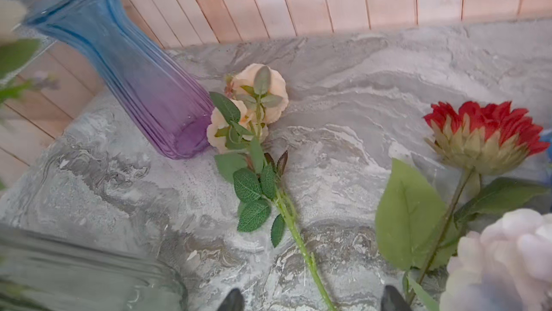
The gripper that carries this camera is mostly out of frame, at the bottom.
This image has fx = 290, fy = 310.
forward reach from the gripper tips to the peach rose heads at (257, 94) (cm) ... 30.9
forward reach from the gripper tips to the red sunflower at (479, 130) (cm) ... 15.1
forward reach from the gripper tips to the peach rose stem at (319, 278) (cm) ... 12.1
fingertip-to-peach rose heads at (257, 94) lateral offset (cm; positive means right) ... -6.6
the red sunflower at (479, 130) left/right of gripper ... right
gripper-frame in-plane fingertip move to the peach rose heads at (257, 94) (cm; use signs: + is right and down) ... (-6.6, 3.8)
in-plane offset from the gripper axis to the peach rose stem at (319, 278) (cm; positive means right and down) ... (1.2, 14.0)
